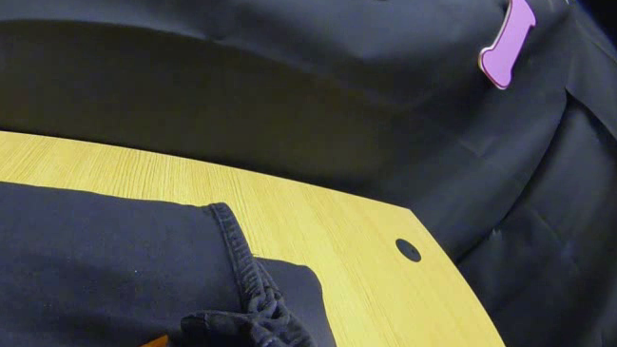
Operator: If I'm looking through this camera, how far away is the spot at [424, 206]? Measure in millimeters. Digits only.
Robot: 619
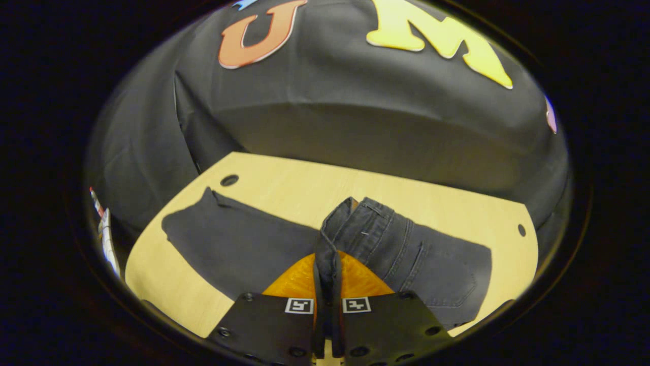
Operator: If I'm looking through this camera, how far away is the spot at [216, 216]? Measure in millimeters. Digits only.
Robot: 264
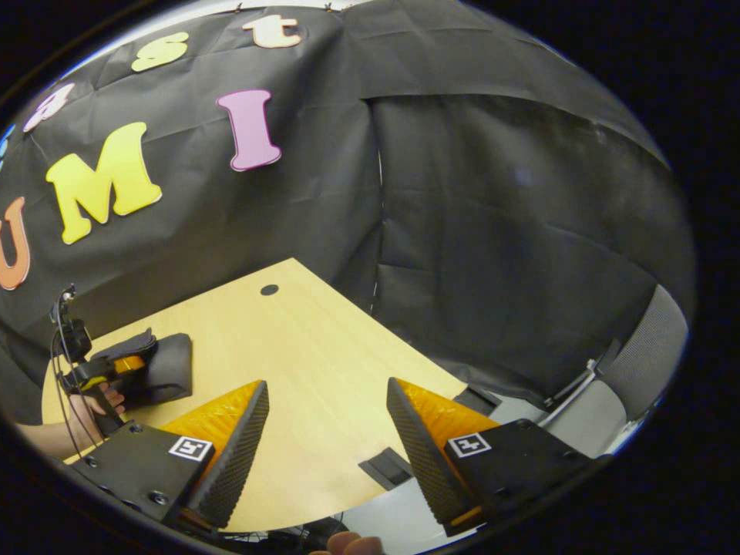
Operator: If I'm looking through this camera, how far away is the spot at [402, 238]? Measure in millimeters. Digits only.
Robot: 926
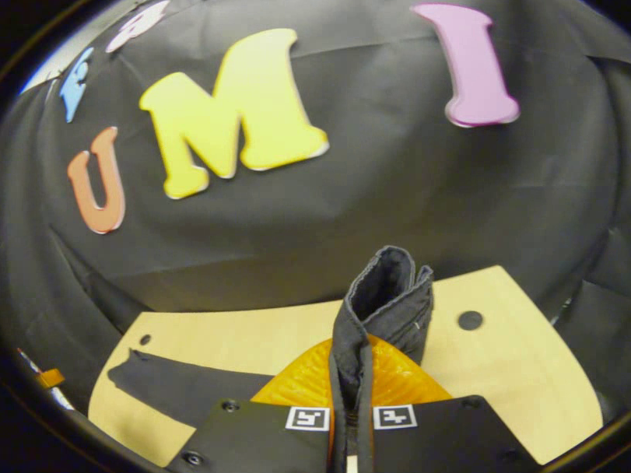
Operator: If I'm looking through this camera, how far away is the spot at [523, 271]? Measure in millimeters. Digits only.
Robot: 448
